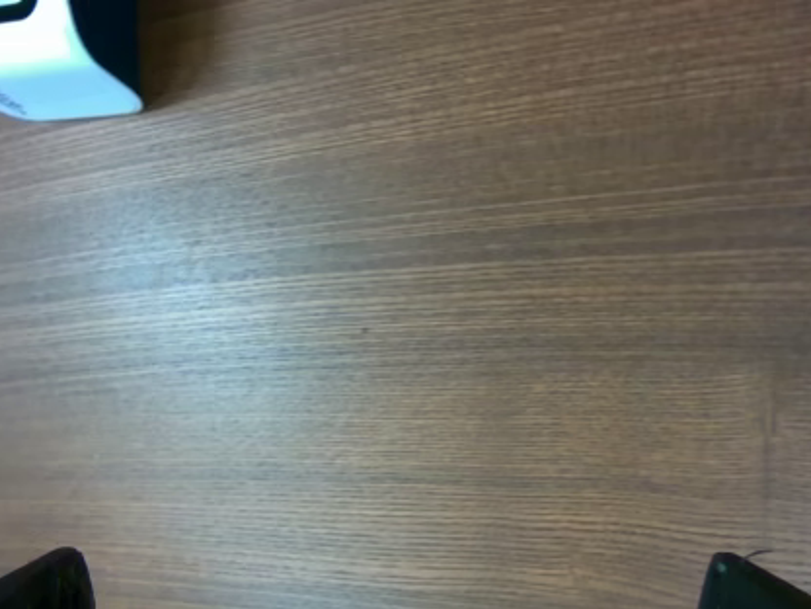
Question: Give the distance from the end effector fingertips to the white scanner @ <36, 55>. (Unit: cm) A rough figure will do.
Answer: 29 centimetres.

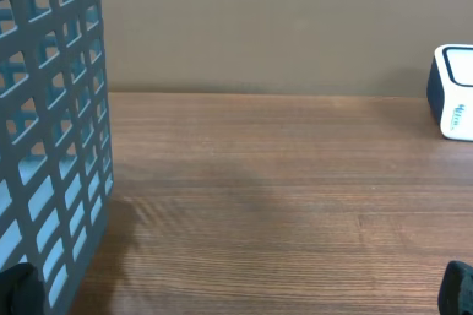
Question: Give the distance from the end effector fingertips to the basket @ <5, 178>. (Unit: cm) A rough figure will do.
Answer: 13 centimetres.

